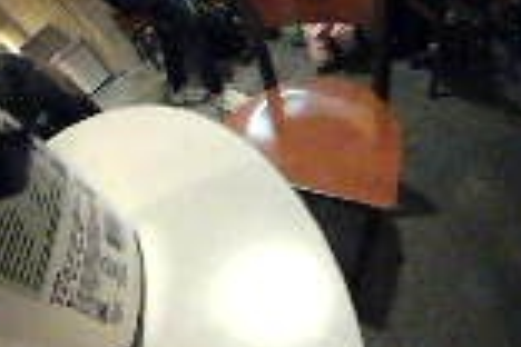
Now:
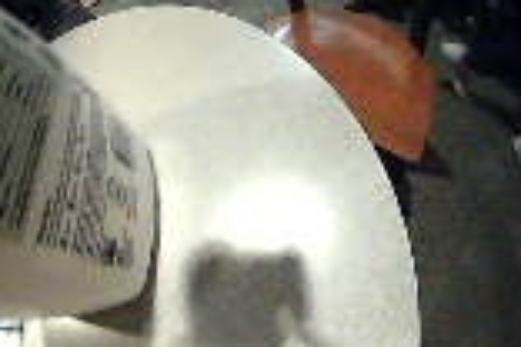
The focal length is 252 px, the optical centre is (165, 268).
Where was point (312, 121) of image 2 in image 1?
[259, 198]
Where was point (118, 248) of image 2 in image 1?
[110, 310]
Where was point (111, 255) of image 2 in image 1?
[105, 316]
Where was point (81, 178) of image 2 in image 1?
[82, 257]
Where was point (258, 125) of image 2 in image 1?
[218, 206]
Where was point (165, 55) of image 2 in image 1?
[148, 150]
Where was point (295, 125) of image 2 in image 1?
[246, 203]
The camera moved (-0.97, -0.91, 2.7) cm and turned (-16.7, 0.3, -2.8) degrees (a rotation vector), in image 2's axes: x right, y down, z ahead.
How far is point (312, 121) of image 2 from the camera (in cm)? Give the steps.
Match in image 1: (259, 198)
Lens distortion: too large to triangulate
Estimated depth ≈ 9.2 cm
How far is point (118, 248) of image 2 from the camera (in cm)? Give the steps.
Match in image 1: (110, 310)
Lens distortion: small
Corrected for the turn = (110, 310) rotated by (16.7, -0.3, 2.8) degrees = (109, 233)
Parallax in y = 233 − 248 = -15 px
Pixels from centre = 233 − 268 = -35 px
Depth = (focal length × move down − pixels from centre × move ahead) ÷ parallax = (252 × (-0.91) − (-35) × 2.7) ÷ (-15) = (-229.32 − (-94.5)) ÷ (-15) = -134.82 ÷ (-15) = 9.0 cm
